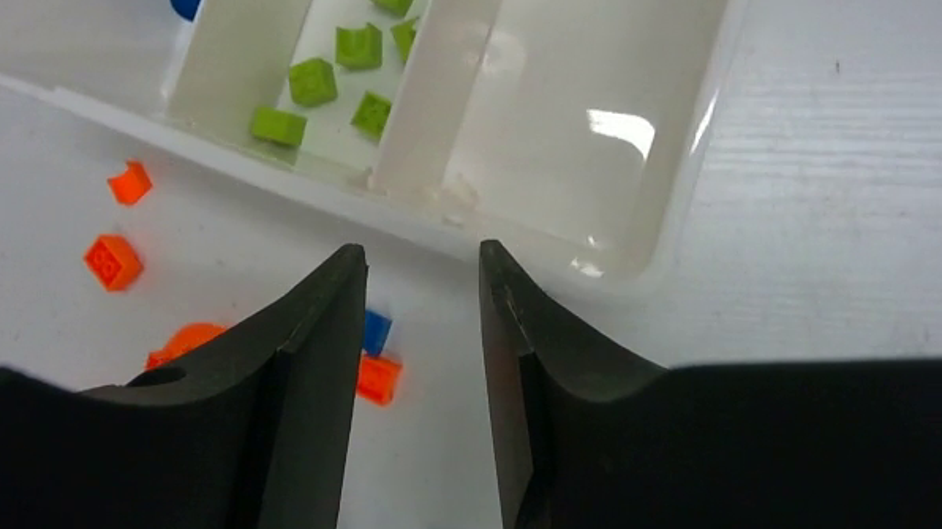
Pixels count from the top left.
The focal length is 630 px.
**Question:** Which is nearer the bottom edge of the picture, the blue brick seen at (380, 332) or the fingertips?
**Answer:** the blue brick seen at (380, 332)

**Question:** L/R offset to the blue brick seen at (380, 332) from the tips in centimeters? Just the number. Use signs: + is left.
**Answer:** +2.1

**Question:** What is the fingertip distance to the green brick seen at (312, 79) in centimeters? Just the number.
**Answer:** 14.0

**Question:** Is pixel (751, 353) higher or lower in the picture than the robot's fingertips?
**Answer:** lower

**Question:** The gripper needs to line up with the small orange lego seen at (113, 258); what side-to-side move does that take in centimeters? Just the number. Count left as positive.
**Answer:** +15.3

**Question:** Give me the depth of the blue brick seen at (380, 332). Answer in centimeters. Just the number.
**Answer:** 25.5

